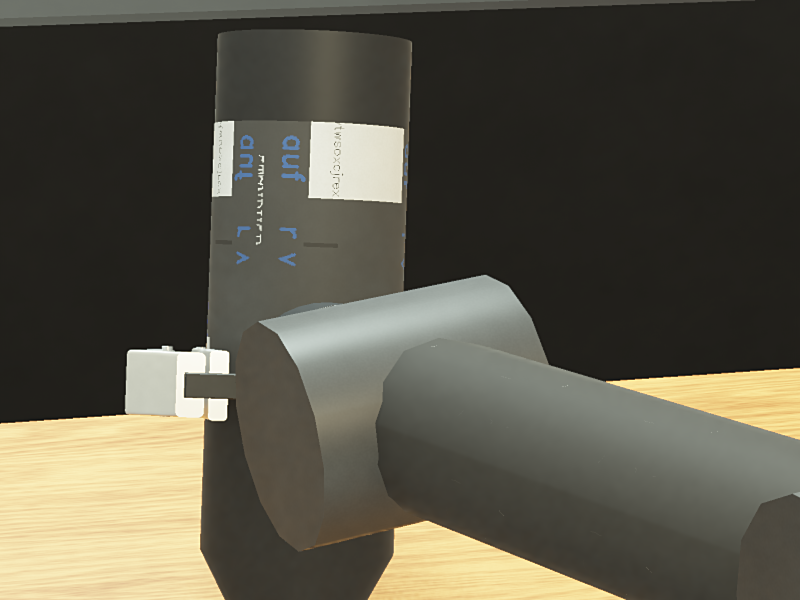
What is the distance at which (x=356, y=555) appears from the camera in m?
1.171

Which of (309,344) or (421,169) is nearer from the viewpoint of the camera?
(309,344)

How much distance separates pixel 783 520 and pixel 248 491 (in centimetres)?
47.0

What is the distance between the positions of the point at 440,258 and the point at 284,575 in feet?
2.789

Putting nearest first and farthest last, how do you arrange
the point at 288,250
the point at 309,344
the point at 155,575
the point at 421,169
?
the point at 309,344, the point at 288,250, the point at 155,575, the point at 421,169

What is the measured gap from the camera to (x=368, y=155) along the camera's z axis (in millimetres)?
1169

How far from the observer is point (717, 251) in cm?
205.5

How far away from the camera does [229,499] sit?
1.172 meters

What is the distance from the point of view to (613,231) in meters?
2.018

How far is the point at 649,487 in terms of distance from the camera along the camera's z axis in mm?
805

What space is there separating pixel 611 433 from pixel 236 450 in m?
0.367

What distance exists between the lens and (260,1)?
1831 millimetres

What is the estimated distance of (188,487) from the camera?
1339 millimetres

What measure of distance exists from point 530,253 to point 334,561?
87.1 centimetres

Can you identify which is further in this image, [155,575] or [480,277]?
[155,575]

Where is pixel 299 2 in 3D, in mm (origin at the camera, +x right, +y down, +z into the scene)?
(-69, -205, 1835)

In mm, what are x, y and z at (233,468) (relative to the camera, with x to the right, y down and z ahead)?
(-73, 74, 1171)

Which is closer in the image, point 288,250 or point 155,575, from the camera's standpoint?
point 288,250

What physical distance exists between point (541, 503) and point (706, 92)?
3.746ft

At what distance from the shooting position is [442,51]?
187.4cm

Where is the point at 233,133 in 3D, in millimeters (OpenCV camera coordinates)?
(-74, -74, 1175)

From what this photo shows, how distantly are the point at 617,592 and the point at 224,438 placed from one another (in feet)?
1.210

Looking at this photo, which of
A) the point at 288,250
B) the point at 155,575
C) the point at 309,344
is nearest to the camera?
the point at 309,344
